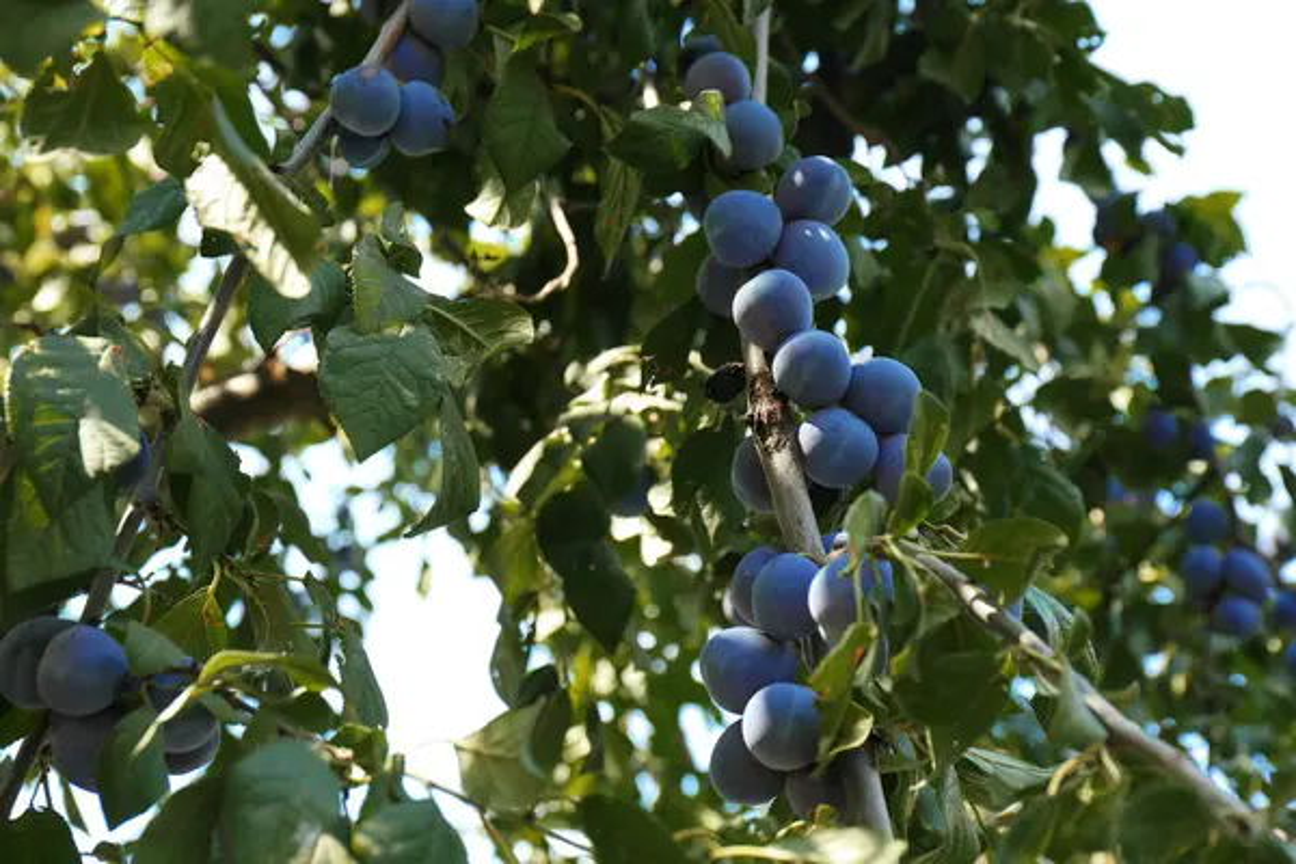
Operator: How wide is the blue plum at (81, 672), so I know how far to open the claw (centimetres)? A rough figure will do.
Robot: 3 cm.
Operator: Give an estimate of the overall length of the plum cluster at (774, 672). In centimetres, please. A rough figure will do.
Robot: 9 cm.
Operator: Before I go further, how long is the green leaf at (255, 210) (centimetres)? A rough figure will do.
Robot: 6 cm.
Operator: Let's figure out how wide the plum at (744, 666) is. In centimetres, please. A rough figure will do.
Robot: 3 cm.
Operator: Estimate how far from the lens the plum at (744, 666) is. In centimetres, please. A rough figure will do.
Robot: 74 cm.
